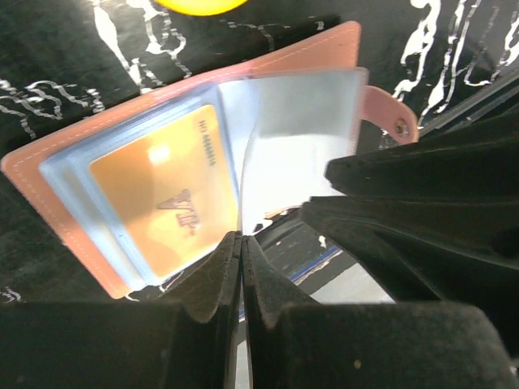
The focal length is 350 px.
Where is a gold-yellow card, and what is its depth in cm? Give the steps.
Position in the image: (163, 177)
Edge pixels: (122, 221), (227, 169)
Size in the image = √((227 − 122)² + (221 − 169)²) = 117 px
Actual size ≈ 5.5 cm
Depth = focal length × actual size / size in the image = 350 × 5.5 / 117 = 16.5 cm
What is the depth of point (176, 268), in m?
0.20
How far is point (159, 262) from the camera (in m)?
0.18
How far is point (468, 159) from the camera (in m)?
0.11
